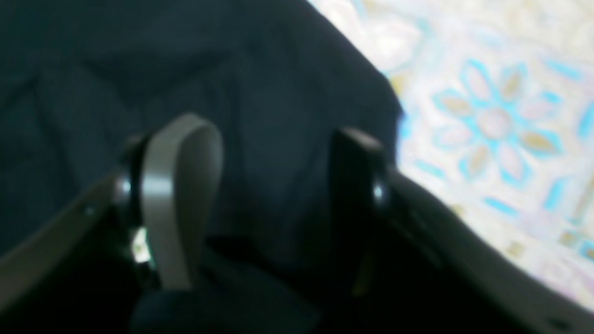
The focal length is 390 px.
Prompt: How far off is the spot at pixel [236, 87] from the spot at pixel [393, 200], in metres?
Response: Close to 0.19 m.

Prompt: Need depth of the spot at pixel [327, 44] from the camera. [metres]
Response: About 0.25 m from the camera.

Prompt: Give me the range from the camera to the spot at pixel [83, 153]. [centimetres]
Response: Close to 27 cm.

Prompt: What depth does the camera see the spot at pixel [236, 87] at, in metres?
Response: The camera is 0.26 m from the spot at pixel [236, 87].

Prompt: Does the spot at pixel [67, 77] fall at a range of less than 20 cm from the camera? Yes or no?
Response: No

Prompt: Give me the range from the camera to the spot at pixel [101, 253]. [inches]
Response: Around 3 in.

